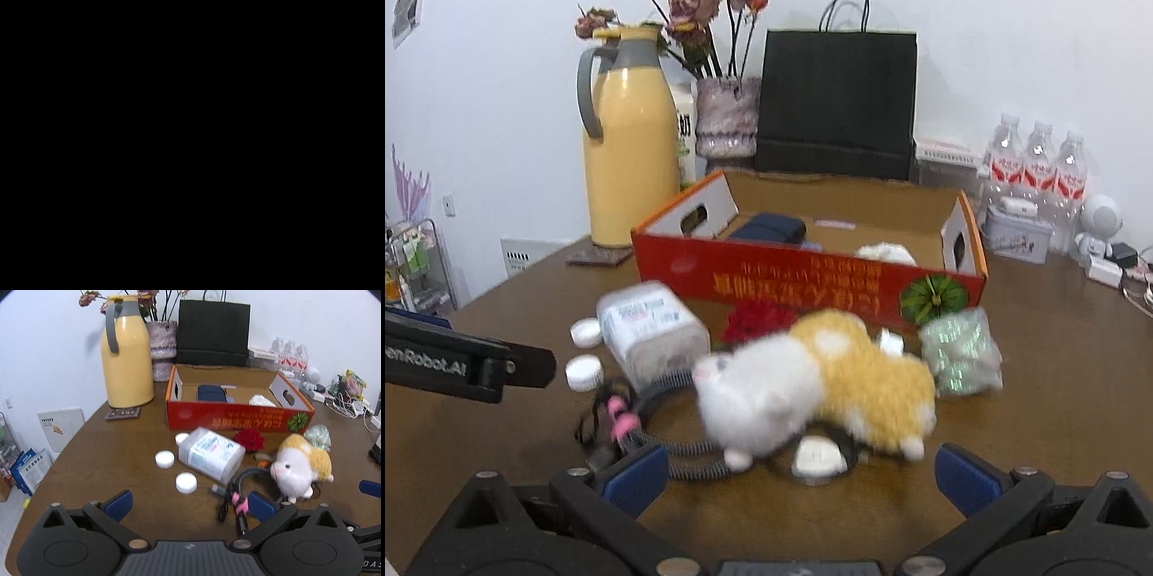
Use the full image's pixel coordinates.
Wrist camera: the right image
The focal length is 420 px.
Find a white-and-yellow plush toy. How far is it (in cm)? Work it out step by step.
Location: (810, 384)
Endpoints: (697, 393), (935, 382)
Size in the image = sqrt((935 - 697)^2 + (393 - 382)^2) = 238 px
Real size ≈ 13.1 cm
Depth = focal length * real size / size in the image = 420 * 13.1 / 238 = 23.1 cm
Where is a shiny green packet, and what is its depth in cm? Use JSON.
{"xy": [959, 347], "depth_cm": 26.3}
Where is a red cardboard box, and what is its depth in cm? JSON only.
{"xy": [805, 283], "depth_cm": 36.1}
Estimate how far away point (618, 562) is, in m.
0.053
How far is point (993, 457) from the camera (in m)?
0.244
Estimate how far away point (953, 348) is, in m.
0.266
